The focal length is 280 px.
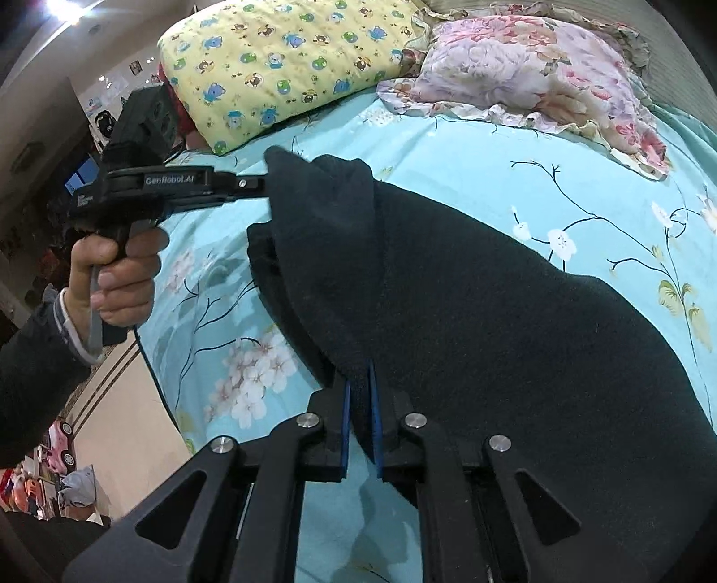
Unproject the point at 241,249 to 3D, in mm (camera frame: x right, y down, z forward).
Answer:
(-117, -48, 262)

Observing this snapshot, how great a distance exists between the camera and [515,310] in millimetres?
129

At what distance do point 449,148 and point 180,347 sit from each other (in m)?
0.354

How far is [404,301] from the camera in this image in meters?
0.153

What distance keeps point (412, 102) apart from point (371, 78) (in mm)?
101

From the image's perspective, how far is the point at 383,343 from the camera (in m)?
0.144

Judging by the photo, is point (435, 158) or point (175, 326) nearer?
point (175, 326)

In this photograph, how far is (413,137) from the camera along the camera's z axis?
30.0 centimetres

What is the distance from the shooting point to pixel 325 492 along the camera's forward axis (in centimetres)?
12.0

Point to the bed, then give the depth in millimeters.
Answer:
(447, 148), 274 millimeters

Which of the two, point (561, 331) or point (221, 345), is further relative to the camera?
point (221, 345)

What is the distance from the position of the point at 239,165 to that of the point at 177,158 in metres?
0.148

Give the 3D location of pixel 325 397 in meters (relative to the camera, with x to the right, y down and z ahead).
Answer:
(-0.011, 0.035, 0.092)

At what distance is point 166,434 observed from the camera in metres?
0.937

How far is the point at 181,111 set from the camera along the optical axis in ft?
0.992

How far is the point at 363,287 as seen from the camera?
15.7 cm

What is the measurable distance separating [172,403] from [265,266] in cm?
15.2

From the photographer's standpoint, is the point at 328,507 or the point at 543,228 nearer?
the point at 328,507

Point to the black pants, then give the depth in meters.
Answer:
[470, 314], 0.138 meters
